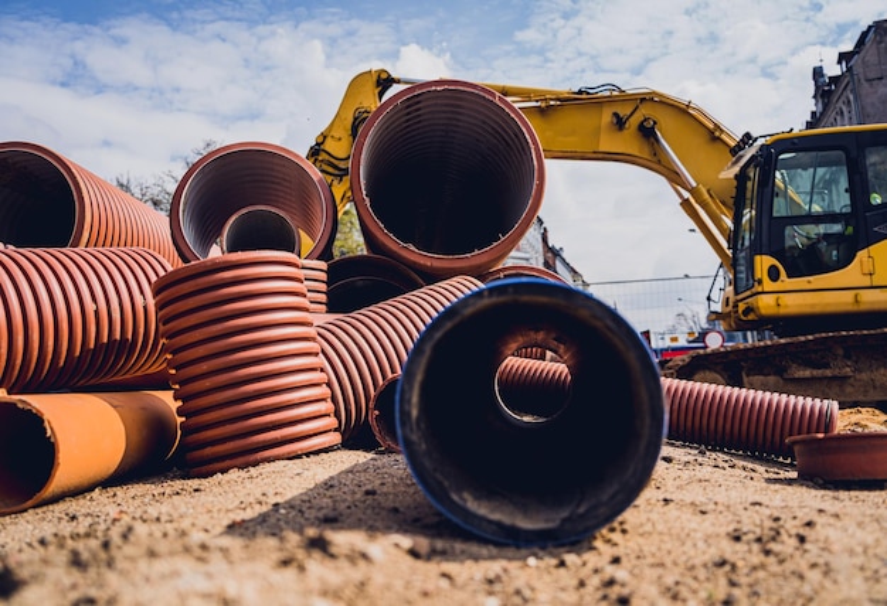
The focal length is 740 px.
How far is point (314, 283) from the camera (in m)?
5.39
